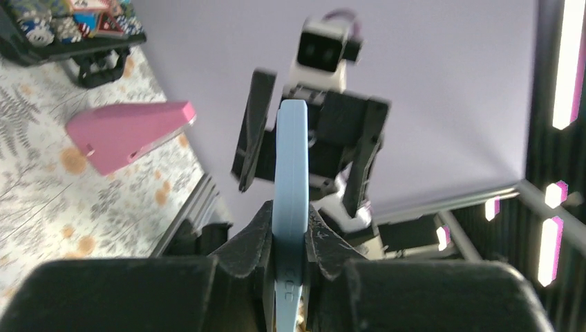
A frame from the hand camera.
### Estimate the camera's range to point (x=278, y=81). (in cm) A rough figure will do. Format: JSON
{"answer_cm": 81}

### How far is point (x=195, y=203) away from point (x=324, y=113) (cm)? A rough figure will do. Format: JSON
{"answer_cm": 64}

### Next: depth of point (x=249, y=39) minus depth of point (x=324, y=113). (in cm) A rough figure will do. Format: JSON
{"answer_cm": 48}

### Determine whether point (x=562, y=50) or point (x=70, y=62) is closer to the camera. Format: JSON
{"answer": "point (x=70, y=62)"}

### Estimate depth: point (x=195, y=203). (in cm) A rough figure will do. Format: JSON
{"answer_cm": 82}

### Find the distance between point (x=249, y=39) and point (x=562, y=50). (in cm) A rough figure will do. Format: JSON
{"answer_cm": 247}

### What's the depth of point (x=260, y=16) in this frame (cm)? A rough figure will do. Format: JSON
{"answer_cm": 73}

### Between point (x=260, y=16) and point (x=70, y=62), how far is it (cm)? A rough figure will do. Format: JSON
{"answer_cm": 42}

